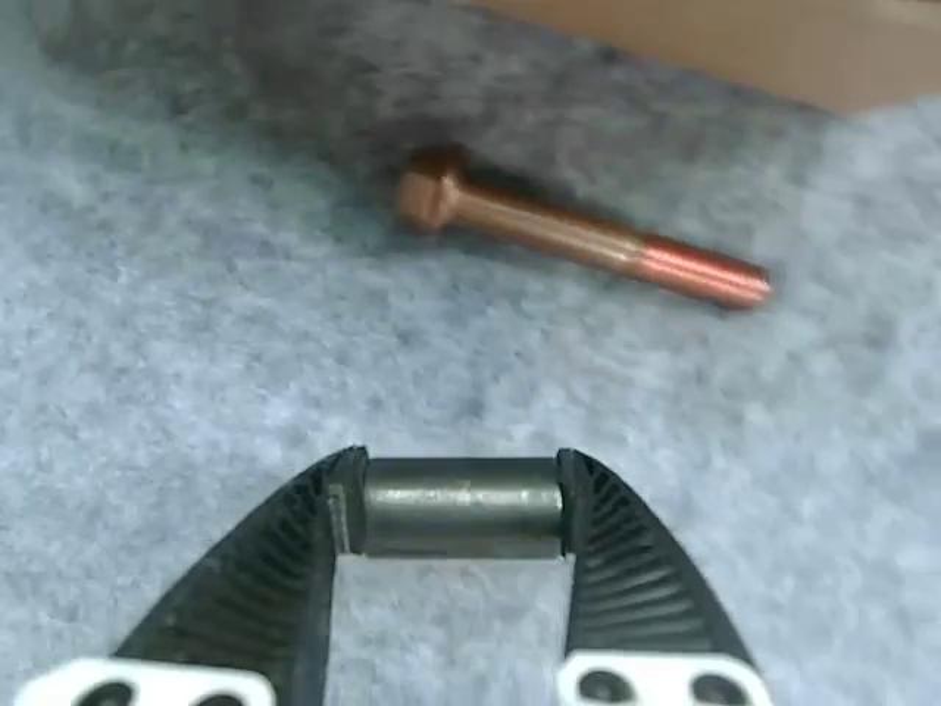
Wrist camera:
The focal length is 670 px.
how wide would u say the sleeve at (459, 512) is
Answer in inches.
It measures about 0.6 inches.

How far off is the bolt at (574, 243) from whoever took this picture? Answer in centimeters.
The bolt at (574, 243) sits about 12.7 centimeters away.

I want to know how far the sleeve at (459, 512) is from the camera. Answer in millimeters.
109 millimeters, roughly.

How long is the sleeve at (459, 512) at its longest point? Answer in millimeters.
Looks like 32 millimeters.

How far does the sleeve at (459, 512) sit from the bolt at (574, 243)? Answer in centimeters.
Close to 5.4 centimeters.

